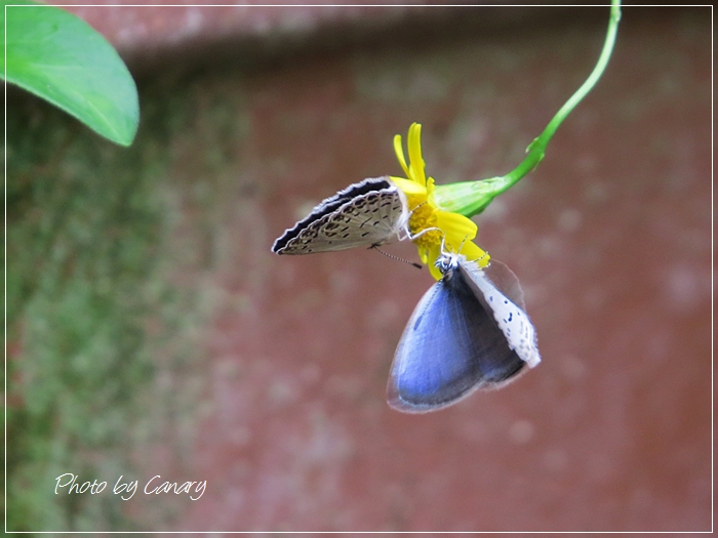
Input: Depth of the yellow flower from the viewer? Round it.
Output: 10 centimeters
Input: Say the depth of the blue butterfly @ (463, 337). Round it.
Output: 9 centimeters
